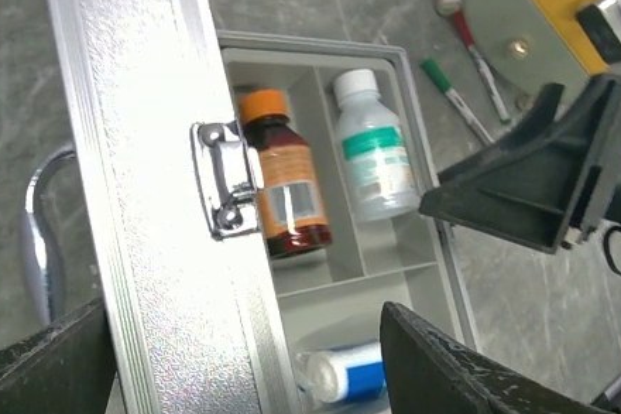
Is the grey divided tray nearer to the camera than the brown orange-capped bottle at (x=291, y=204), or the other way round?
The brown orange-capped bottle

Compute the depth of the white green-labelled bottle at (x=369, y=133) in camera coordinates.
35.9 centimeters

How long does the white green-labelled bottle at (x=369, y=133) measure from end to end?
10.4 centimeters

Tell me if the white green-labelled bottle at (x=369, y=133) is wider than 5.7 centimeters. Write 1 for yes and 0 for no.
0

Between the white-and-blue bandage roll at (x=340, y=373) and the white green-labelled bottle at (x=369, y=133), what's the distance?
15.4 centimeters

